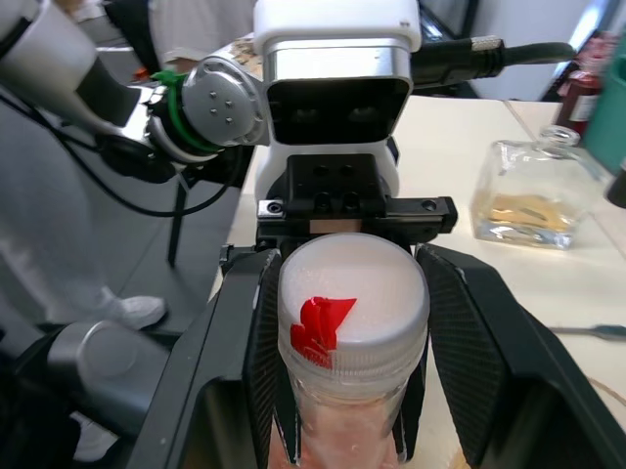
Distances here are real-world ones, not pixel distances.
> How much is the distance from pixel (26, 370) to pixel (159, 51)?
73.2 centimeters
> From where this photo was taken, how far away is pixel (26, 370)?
34.6 centimeters
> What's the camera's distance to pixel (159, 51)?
84.6 centimeters
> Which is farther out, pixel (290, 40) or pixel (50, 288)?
pixel (50, 288)
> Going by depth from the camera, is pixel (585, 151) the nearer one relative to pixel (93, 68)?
nope
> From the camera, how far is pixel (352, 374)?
8.3 centimeters
